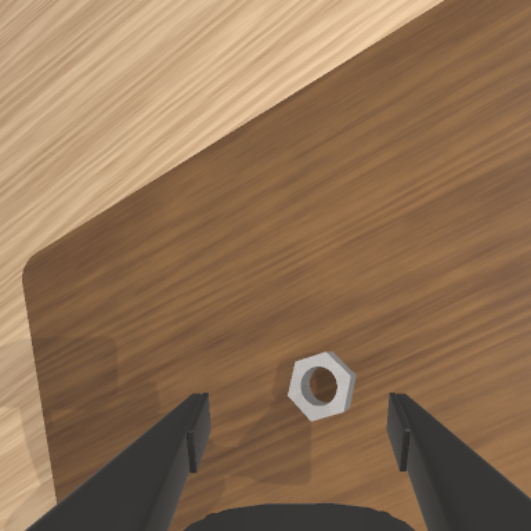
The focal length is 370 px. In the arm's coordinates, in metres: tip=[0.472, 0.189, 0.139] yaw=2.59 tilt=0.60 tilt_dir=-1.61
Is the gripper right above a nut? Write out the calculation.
Nut: at (304, 390)
Going straight down, the gripper lands at: (339, 393)
Gap right in the picture ≈ -0.018 m
Gap up in the picture ≈ 0.002 m
Picture right, in the arm's axes = (cos(yaw), sin(yaw)) = (cos(2.59), sin(2.59)) = (-0.852, 0.524)
Picture up, in the arm's axes = (-sin(yaw), cos(yaw)) = (-0.524, -0.852)
Move = gap right * picture right + gap up * picture up = -0.018 * (-0.852, 0.524) + 0.002 * (-0.524, -0.852) = (0.014, -0.011) m
Goal = tip + move = (0.472, 0.189) + (0.014, -0.011) = (0.486, 0.178) m
Distance to move = sqrt(0.014^2 + (-0.011)^2) = 0.018 m
Lined up (within 0.02 m)? 0.018 < 0.02, so yes
